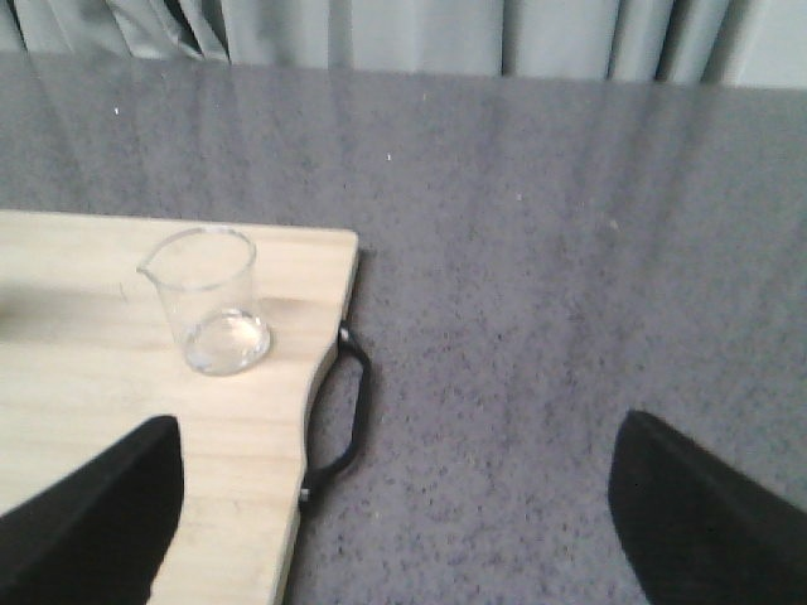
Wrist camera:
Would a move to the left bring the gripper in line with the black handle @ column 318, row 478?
Yep.
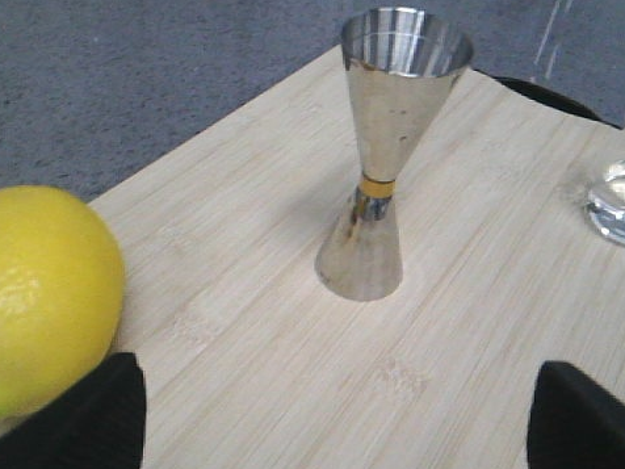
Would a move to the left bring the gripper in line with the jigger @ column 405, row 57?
Nope.
